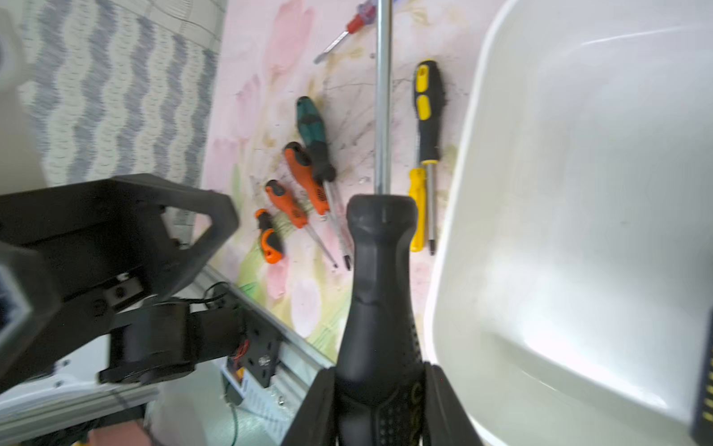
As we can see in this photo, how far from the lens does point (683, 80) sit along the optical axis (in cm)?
15.6

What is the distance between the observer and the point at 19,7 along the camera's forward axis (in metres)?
0.47

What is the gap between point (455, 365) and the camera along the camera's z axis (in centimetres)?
18.8

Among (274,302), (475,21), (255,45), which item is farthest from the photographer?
(255,45)

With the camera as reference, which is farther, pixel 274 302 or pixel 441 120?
pixel 274 302

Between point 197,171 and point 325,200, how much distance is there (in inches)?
18.02

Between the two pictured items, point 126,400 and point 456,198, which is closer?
point 456,198

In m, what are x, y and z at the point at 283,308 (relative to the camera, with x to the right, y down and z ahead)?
(-0.095, 0.104, 0.411)

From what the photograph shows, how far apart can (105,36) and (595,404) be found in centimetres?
78.8

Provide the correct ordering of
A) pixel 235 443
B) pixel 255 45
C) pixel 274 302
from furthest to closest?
1. pixel 255 45
2. pixel 235 443
3. pixel 274 302

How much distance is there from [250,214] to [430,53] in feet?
1.13

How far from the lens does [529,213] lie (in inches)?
8.20

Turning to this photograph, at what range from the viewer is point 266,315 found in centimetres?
43.9

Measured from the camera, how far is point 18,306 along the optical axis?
84mm

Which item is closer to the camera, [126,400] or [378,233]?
[378,233]

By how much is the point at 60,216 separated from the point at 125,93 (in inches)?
21.65

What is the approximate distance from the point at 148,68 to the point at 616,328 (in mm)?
759

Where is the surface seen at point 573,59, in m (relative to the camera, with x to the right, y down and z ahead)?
(0.149, -0.105, 0.193)

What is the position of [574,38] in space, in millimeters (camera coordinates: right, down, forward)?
(146, -115, 187)

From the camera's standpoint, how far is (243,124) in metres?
0.53

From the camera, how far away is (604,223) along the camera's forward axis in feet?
0.59

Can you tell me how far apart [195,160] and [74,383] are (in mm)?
434

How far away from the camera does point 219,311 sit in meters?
0.45
